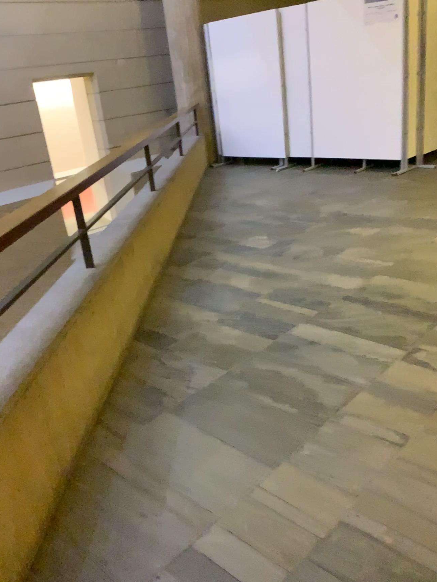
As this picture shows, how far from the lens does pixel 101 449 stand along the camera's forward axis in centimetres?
216

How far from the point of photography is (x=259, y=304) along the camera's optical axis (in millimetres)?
3278

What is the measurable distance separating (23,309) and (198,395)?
84 centimetres

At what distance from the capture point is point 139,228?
12.0ft

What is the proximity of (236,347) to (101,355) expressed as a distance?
2.28 feet

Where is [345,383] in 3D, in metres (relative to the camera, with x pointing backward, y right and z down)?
(-2.40, 0.56, 0.41)

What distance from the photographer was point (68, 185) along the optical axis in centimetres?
242

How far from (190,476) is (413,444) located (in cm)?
82

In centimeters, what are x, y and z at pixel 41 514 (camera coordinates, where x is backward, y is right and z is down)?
(-180, -58, 74)

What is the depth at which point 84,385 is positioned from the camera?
7.47 ft

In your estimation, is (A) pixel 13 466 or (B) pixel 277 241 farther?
(B) pixel 277 241

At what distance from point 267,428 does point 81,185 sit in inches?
56.0

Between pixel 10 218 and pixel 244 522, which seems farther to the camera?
pixel 10 218

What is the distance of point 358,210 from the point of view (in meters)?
4.90

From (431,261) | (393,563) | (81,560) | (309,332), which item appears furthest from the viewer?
(431,261)

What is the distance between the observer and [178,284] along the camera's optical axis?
148 inches

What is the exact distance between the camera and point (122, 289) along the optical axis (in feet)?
9.85

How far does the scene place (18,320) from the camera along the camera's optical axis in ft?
7.08

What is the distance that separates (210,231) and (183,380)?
7.88 ft

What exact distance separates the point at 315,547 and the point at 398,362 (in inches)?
43.7

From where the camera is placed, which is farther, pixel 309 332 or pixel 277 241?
pixel 277 241

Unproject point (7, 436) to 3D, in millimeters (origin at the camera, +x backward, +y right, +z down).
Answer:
(-1616, -623, 431)

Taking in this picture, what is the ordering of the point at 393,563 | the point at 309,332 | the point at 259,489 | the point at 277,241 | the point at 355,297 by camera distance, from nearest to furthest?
the point at 393,563 < the point at 259,489 < the point at 309,332 < the point at 355,297 < the point at 277,241
